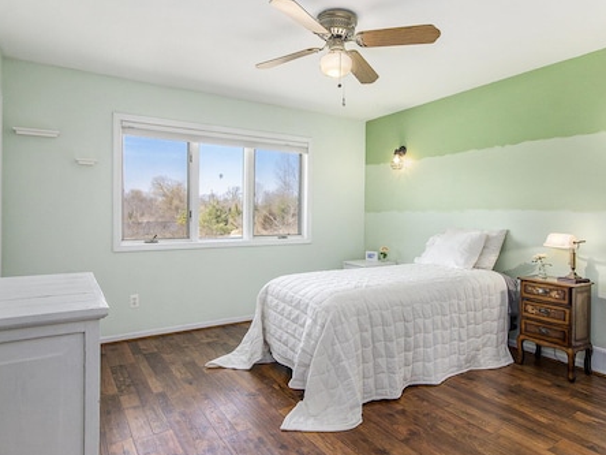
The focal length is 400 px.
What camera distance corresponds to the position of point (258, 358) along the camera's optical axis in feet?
10.6

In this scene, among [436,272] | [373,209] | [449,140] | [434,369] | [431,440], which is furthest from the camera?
[373,209]

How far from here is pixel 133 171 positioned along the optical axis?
4016 mm

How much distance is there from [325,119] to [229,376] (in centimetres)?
326

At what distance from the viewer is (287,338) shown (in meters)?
2.94

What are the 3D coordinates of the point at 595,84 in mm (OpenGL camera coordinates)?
(2283, 1117, -2979)

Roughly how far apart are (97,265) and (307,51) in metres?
2.72

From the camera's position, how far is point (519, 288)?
347 cm

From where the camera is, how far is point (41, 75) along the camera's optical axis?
139 inches

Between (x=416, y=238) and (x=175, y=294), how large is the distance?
8.87 feet

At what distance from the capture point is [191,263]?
13.9 feet

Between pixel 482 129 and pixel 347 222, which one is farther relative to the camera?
pixel 347 222

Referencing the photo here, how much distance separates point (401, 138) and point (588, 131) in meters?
2.07

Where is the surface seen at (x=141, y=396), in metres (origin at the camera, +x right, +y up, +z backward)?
(-1.06, -1.12, -2.76)

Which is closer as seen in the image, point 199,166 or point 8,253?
point 8,253

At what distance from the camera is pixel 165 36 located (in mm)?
2920

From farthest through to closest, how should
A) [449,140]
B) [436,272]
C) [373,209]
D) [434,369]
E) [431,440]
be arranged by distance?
[373,209] > [449,140] > [436,272] > [434,369] > [431,440]

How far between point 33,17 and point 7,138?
115 cm

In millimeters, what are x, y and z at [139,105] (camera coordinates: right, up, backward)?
(-1554, 1170, -3926)

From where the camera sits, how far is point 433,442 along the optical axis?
2.16m

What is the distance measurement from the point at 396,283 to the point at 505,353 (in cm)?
125

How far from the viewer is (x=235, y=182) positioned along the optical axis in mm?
4559

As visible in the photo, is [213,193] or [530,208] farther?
[213,193]
